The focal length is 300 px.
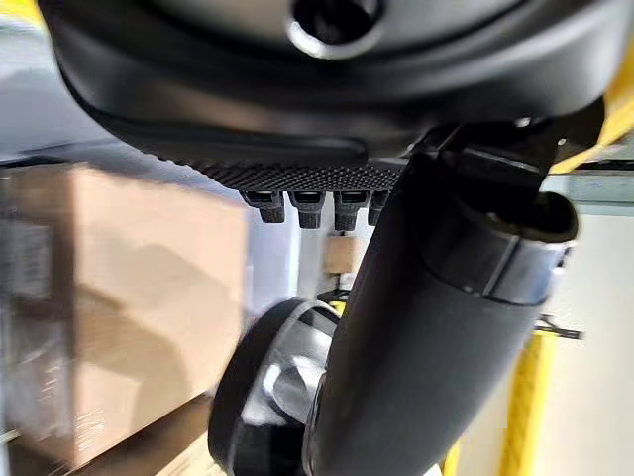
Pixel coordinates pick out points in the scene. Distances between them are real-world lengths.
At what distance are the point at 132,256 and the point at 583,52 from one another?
33.1 cm

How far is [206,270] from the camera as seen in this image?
390 millimetres

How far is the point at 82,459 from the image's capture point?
0.923 feet

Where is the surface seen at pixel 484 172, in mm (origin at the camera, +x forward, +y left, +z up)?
(60, -31, 16)

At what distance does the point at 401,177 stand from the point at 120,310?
1.019ft

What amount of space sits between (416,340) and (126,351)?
32.3cm

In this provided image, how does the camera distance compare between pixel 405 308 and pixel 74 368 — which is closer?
pixel 405 308

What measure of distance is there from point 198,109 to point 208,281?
14.55 inches

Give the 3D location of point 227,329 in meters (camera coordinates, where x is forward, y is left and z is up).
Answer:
(0.458, 0.155, -0.121)

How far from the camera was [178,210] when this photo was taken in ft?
1.071

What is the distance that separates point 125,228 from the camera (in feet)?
0.897

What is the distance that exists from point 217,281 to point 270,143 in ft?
1.266

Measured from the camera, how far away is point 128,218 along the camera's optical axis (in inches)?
10.82

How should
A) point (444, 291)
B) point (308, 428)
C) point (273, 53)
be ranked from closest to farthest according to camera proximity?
1. point (273, 53)
2. point (444, 291)
3. point (308, 428)

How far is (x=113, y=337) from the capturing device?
285 mm

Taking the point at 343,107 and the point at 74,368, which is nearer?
the point at 343,107

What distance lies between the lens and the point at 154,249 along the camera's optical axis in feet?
1.008

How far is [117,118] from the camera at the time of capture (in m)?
0.061

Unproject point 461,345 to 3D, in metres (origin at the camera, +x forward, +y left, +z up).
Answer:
(0.075, -0.033, -0.024)

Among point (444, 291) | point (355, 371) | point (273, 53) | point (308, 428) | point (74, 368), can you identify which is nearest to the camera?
point (273, 53)

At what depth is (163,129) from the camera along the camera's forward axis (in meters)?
0.062

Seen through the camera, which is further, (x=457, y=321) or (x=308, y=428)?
(x=308, y=428)

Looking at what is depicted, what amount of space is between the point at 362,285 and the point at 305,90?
0.054 m
